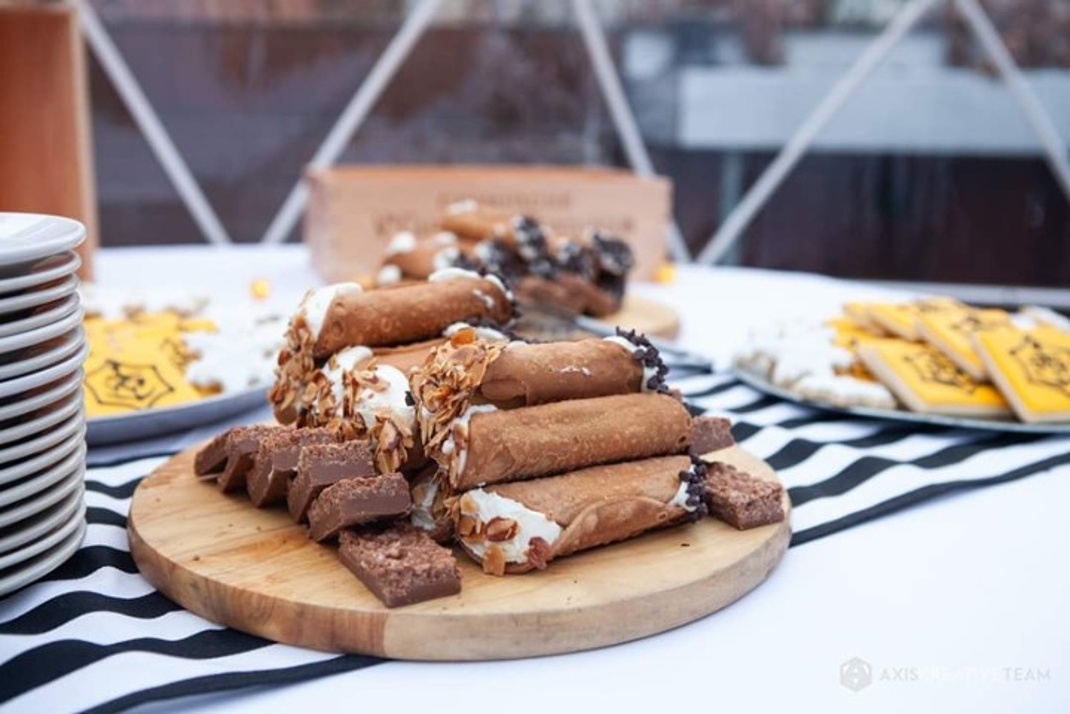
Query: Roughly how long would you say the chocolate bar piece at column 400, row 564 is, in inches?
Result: 2 in.
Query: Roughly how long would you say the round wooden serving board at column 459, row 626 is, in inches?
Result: 11 in.
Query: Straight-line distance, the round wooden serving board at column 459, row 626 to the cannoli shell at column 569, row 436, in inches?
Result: 5 in.
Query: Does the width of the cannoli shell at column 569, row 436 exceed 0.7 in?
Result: Yes.
